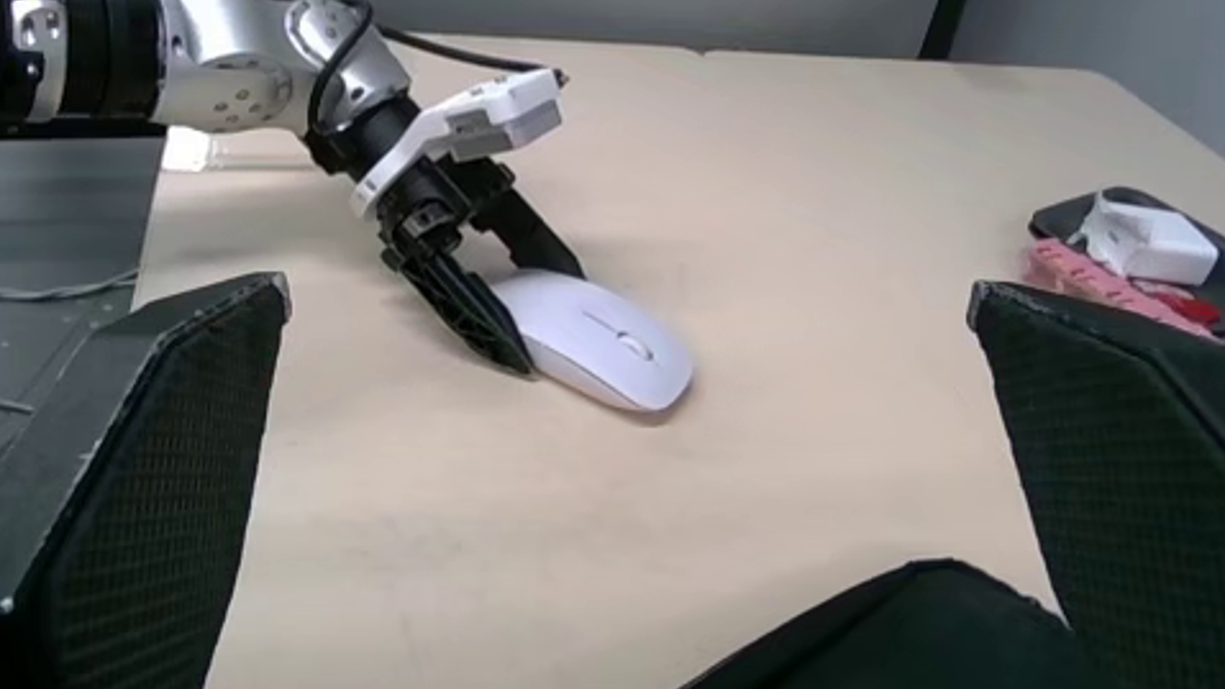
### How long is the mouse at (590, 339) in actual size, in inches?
3.9

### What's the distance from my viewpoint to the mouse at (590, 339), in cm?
45.6

